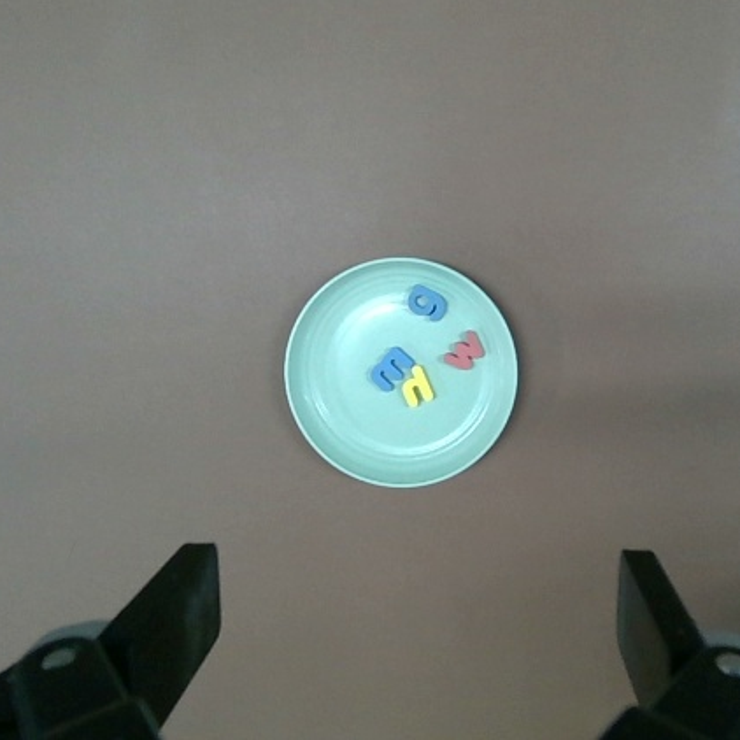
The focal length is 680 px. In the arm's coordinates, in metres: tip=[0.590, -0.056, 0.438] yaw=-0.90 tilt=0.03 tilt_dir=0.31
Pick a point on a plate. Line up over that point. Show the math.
Plate: pixel (400, 353)
Spot straight below the gripper: (447, 366)
Gap right in the image ~ -0.041 m
Gap up in the image ~ 0.012 m
Image right, in the arm's axes = (cos(yaw), sin(yaw)) = (cos(-0.90), sin(-0.90)) = (0.622, -0.783)
Image up, in the arm's axes = (-sin(yaw), cos(yaw)) = (0.783, 0.622)
Move = gap right * image right + gap up * image up = -0.041 * (0.622, -0.783) + 0.012 * (0.783, 0.622) = (-0.016, 0.040) m
Target = tip + move = (0.590, -0.056) + (-0.016, 0.040) = (0.574, -0.016) m
Length of the move = sqrt((-0.016)**2 + 0.040**2) = 0.043 m
Lined up before moving (within 0.02 m)? 0.043 >= 0.02, so no
